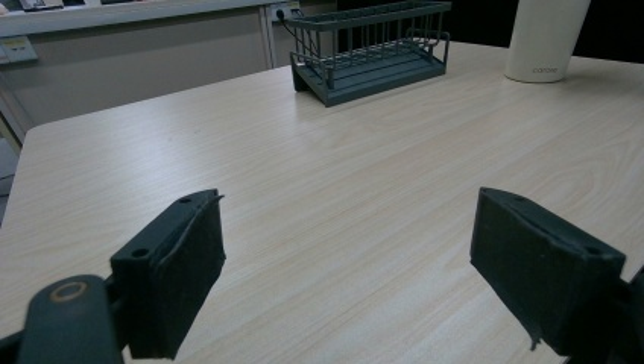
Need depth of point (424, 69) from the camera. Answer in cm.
Approx. 51.6 centimeters.
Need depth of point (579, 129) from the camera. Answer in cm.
Approx. 35.0 centimeters.
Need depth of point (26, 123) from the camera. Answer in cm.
Approx. 140.8 centimeters.
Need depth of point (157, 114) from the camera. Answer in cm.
Approx. 49.1 centimeters.
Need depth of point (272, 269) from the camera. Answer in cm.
Approx. 21.9 centimeters.
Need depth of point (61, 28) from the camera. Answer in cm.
Approx. 132.2 centimeters.
